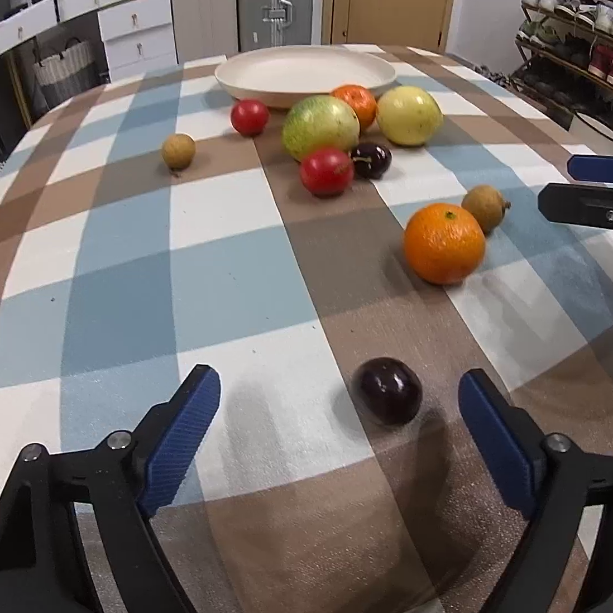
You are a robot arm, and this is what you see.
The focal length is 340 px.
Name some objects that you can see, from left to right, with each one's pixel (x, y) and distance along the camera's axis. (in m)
1. white drawer cabinet: [151, 43], 1.123 m
2. red tomato: [249, 118], 0.241 m
3. white plate: [281, 77], 0.351 m
4. red tomato: [326, 172], 0.190 m
5. shoe: [525, 32], 1.147 m
6. shoe: [545, 37], 1.087 m

